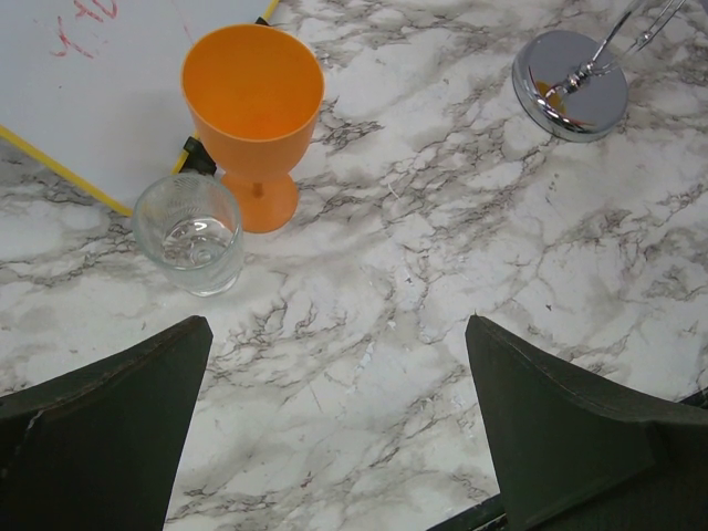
If the arm picks up objects in order from the right of the image to the left, which does it grab first, the marble or the orange goblet?
the marble
Which direction, right or left, in the camera's frame, would you tell someone to slide the gripper so it sits level with the marble side to side?
right
In the camera view, which side of the orange goblet, right or left, faces toward the gripper?
right
